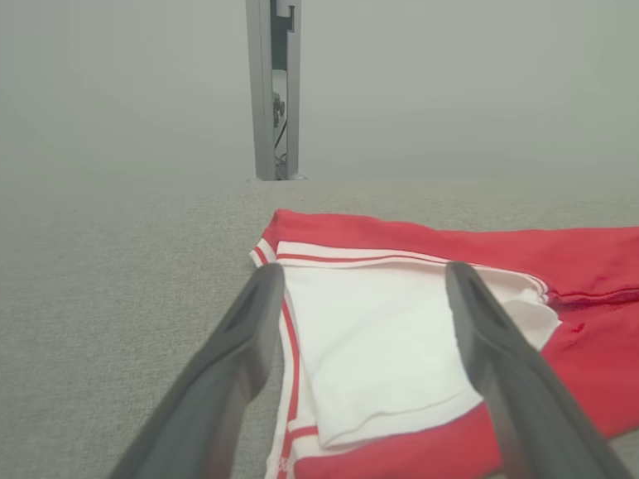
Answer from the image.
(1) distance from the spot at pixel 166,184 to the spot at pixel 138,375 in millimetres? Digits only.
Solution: 529
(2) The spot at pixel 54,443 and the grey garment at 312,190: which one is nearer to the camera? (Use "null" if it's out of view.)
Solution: null
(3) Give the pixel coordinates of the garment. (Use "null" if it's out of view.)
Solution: 629,310
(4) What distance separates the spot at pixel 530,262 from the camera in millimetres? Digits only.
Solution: 249
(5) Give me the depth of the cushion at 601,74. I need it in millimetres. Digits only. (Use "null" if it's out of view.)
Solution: null
